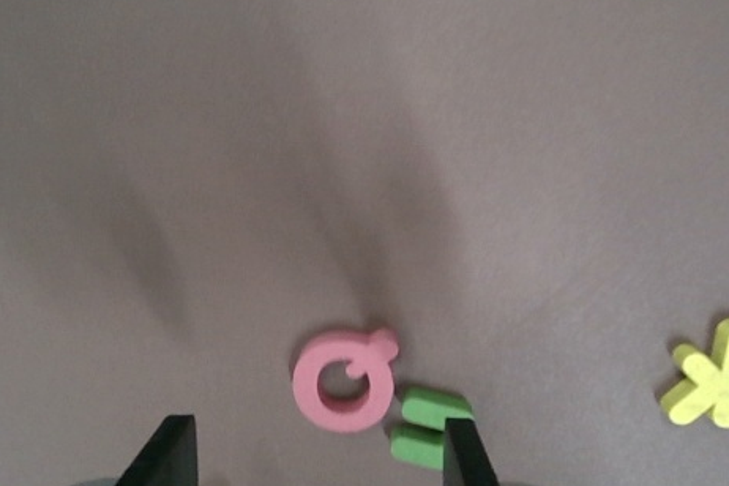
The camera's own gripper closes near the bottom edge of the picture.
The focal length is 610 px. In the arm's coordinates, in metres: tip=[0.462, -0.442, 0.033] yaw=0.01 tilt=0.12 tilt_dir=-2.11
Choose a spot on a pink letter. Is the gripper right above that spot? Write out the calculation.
Pink letter: pixel (368, 354)
Spot straight below the gripper: (331, 406)
Error right in the picture ≈ 0.012 m
Error up in the picture ≈ 0.019 m
Picture right, in the arm's axes = (cos(yaw), sin(yaw)) = (cos(0.01), sin(0.01)) = (1.000, 0.010)
Picture up, in the arm's axes = (-sin(yaw), cos(yaw)) = (-0.010, 1.000)
Move = error right × picture right + error up × picture up = 0.012 × (1.000, 0.010) + 0.019 × (-0.010, 1.000) = (0.012, 0.019) m
Target = tip + move = (0.462, -0.442) + (0.012, 0.019) = (0.474, -0.423) m
Length of the move = √(0.012² + 0.019²) = 0.022 m
Lined up (within 0.02 m)? 0.022 ≥ 0.02, so no
